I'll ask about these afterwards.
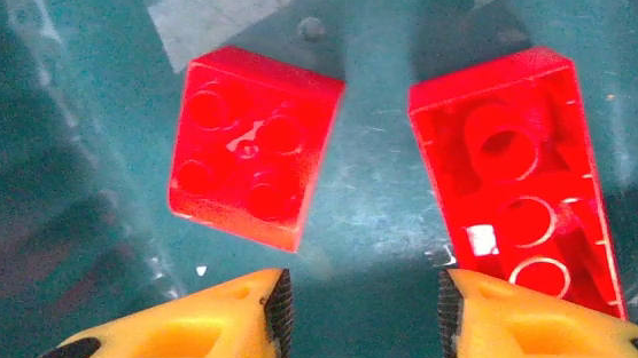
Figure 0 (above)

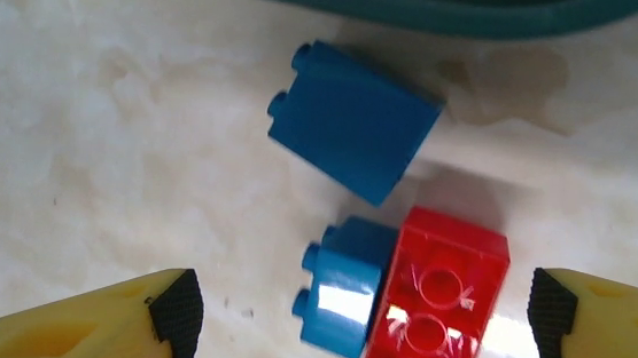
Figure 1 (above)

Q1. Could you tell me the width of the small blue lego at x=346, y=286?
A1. 20 mm

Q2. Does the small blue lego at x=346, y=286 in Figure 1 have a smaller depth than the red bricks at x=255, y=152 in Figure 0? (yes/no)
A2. no

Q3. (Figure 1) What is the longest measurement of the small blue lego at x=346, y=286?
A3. 41 mm

